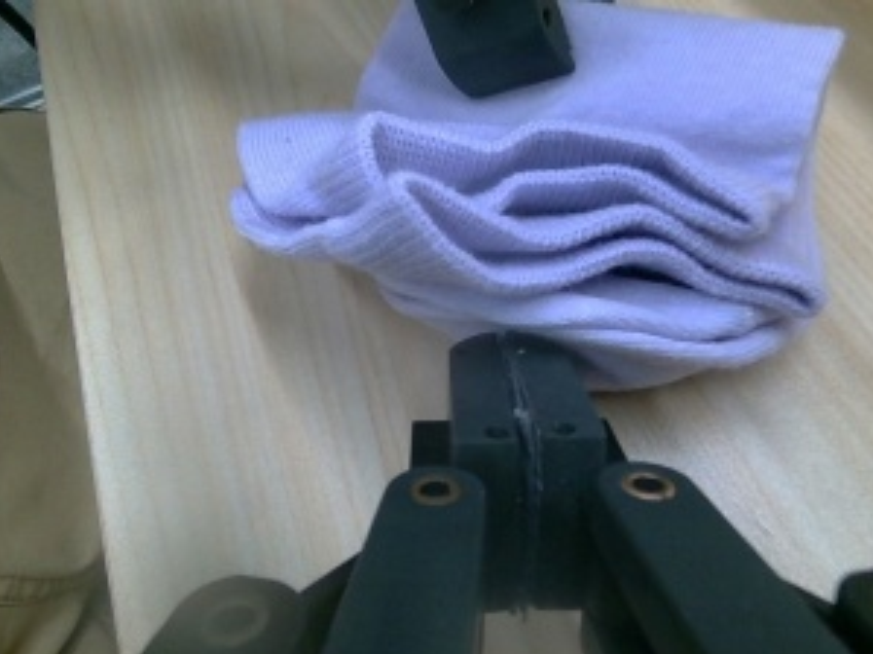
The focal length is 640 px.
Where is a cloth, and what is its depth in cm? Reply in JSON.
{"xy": [576, 211], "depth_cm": 8.6}
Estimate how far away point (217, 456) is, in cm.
11.9
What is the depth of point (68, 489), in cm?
21.4
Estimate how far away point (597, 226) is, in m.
0.08
